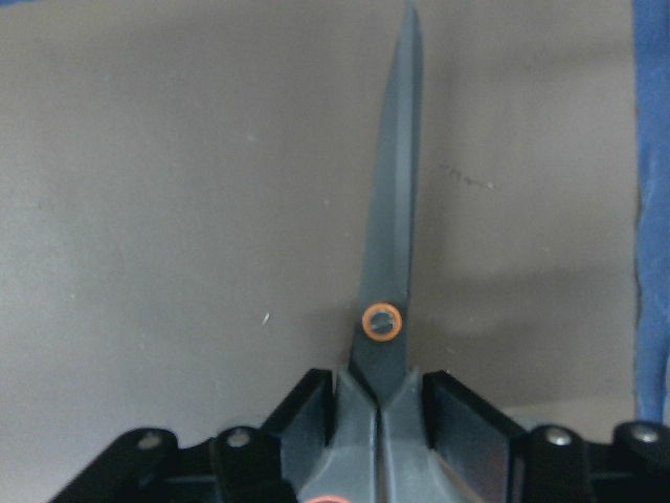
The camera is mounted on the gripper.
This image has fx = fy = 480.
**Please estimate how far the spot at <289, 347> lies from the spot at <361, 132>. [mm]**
69 millimetres.

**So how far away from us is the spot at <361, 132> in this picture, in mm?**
140 millimetres.

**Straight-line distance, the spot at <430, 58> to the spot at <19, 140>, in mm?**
125 millimetres.

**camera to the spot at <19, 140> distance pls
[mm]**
146 millimetres.

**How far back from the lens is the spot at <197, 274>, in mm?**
150 millimetres.

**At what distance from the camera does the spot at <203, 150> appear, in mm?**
144 millimetres.

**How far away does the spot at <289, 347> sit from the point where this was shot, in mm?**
152 millimetres.

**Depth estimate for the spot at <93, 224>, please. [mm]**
150 millimetres.

